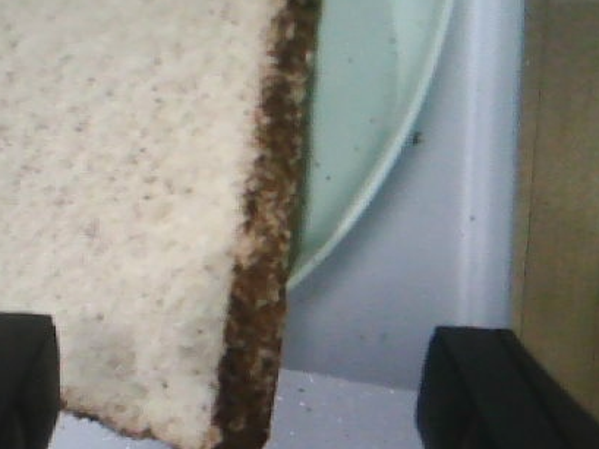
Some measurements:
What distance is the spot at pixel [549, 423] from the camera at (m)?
0.091
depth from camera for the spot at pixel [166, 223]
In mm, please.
143
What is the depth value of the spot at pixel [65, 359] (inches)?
6.0
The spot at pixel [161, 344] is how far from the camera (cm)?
14.1
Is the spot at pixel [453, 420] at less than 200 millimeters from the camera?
yes
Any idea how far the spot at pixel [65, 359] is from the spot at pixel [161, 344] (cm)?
2.7
